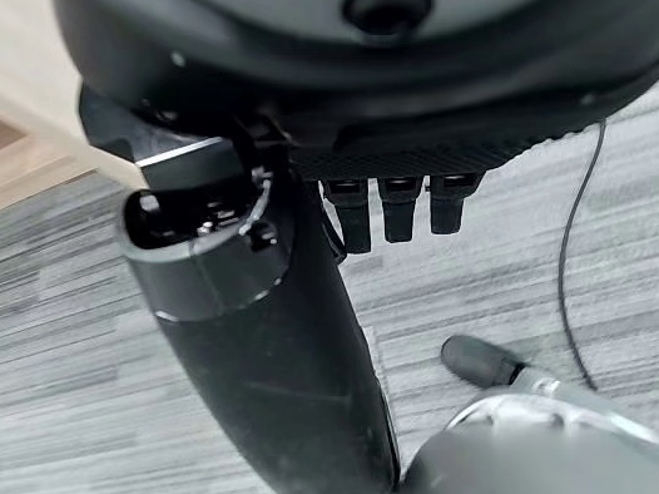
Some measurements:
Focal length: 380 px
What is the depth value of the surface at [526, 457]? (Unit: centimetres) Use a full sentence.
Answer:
Seen from the camera, the surface at [526, 457] lies at a depth of 12.0 cm.
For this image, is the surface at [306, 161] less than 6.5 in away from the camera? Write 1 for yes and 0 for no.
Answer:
1
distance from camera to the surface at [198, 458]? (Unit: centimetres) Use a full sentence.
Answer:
The estimated depth of the surface at [198, 458] from the camera is 66.0 cm.
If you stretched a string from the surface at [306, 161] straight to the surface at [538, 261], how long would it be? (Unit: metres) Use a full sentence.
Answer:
A straight line from the surface at [306, 161] to the surface at [538, 261] would be 0.594 m long.
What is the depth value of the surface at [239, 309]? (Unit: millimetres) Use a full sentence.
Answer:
Measured from the camera, the surface at [239, 309] is 65 mm away.
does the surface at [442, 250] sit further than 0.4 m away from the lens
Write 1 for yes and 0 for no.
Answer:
1
